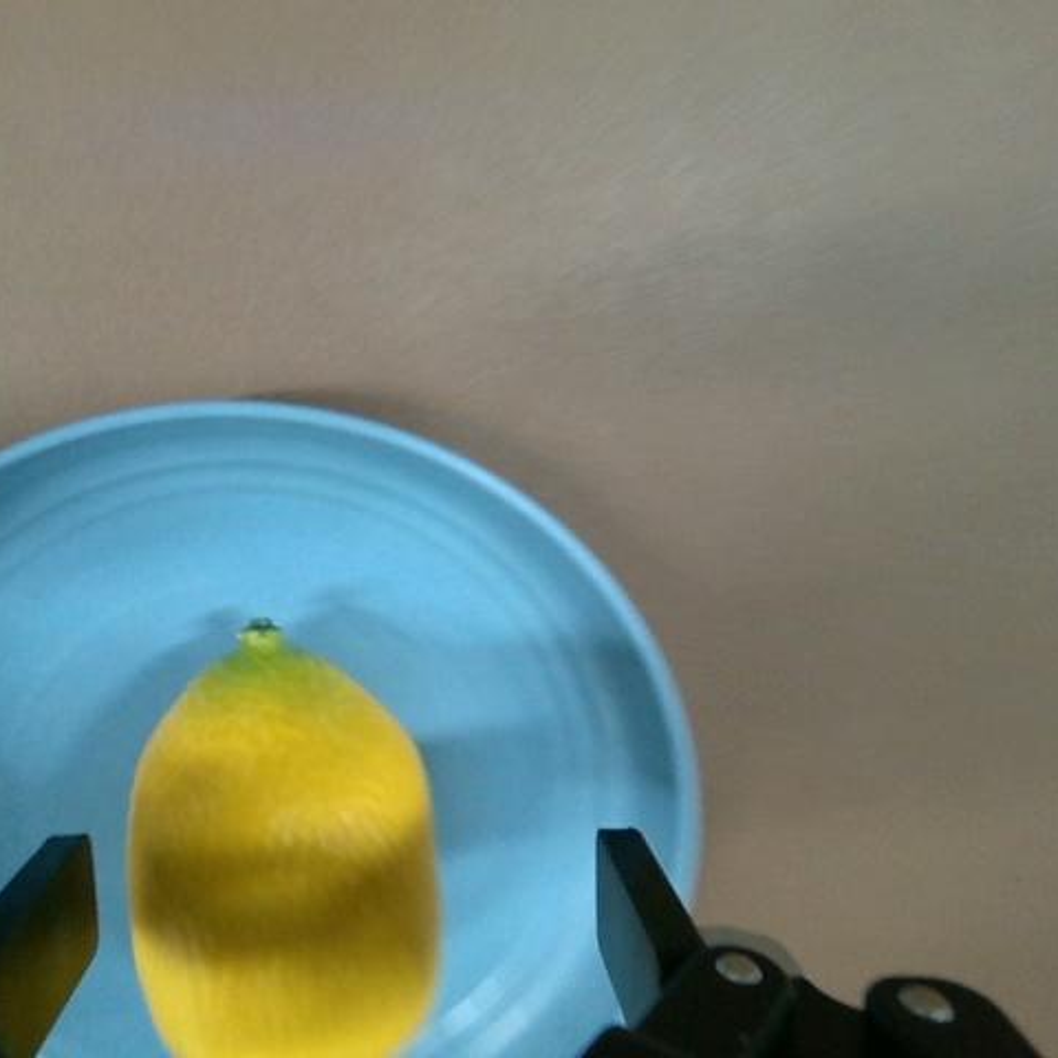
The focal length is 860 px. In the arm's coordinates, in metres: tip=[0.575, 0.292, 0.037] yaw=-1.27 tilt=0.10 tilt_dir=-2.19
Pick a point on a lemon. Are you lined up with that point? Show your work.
Lemon: at (283, 854)
Where the gripper would land: (348, 843)
Offset right in the picture ≈ -0.011 m
Offset up in the picture ≈ 0.008 m
Picture right, in the arm's axes = (cos(yaw), sin(yaw)) = (cos(-1.27), sin(-1.27)) = (0.296, -0.955)
Picture up, in the arm's axes = (-sin(yaw), cos(yaw)) = (0.955, 0.296)
Move = offset right × picture right + offset up × picture up = -0.011 × (0.296, -0.955) + 0.008 × (0.955, 0.296) = (0.004, 0.013) m
Target = tip + move = (0.575, 0.292) + (0.004, 0.013) = (0.579, 0.305) m
Length of the move = √(0.004² + 0.013²) = 0.014 m
Lined up (within 0.02 m)? 0.014 < 0.02, so yes
